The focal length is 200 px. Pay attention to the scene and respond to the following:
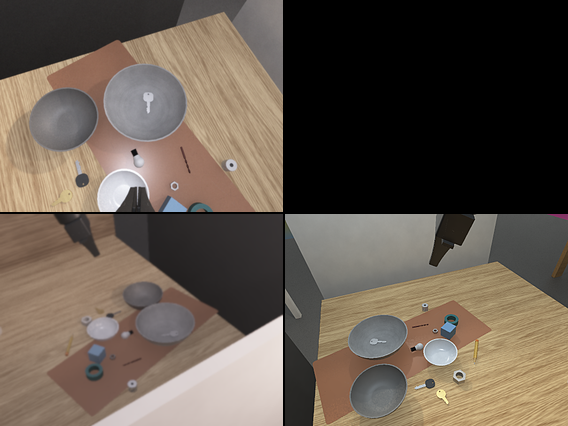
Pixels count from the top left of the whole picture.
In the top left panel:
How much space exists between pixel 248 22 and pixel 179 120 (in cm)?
46.5

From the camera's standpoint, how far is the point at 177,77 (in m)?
0.51

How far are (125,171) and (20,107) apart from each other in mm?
288

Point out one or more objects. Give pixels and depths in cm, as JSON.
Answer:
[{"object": "nut", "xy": [176, 187], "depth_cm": 41.4}, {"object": "key", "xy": [81, 176], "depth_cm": 41.2}, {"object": "bulb", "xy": [137, 159], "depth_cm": 41.4}, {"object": "cube", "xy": [172, 206], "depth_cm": 37.4}, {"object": "bowl", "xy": [118, 189], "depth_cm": 40.8}]

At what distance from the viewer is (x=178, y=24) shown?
166.3cm

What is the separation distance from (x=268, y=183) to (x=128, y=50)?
465mm

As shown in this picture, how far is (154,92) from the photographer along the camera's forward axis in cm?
48.7

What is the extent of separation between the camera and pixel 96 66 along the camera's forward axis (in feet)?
1.67

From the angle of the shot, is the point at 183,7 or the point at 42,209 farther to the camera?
the point at 183,7

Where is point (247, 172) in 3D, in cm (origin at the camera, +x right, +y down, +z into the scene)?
(24.0, 15.1, 44.2)

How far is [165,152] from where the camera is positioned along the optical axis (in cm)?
44.5

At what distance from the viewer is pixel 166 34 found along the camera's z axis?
0.56 m

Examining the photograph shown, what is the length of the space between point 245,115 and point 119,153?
0.33 m

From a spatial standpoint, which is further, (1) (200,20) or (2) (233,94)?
(1) (200,20)

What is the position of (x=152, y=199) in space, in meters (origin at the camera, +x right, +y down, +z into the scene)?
(0.023, 0.197, 0.409)

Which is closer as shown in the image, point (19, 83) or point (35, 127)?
point (35, 127)

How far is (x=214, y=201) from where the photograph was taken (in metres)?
0.42

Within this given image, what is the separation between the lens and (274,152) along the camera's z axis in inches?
18.21
